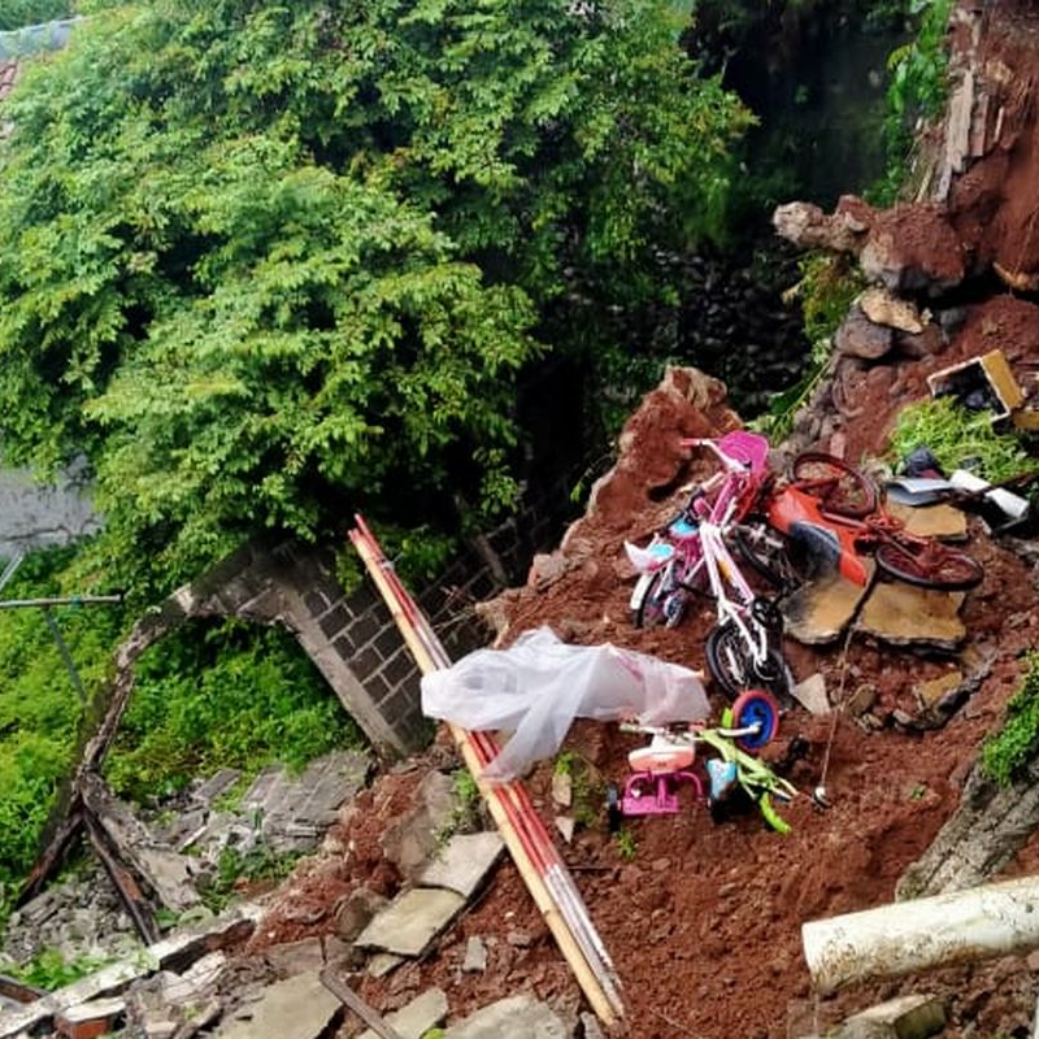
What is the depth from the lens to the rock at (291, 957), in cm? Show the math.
Edges: (266, 961), (322, 950)
Physical span across the view ≈ 29.0 cm
Apparent span = sqrt((322 - 266)^2 + (961 - 950)^2) = 57 px
Focal length ≈ 1350 px
Depth = focal length * physical span / apparent span = 1350 * 29.0 / 57 = 686.8 cm
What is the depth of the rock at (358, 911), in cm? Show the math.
Edges: (374, 891), (337, 935)
Physical span across the view ≈ 28.8 cm
Apparent span = sqrt((374 - 337)^2 + (935 - 891)^2) = 57 px
Depth = focal length * physical span / apparent span = 1350 * 28.8 / 57 = 682.1 cm
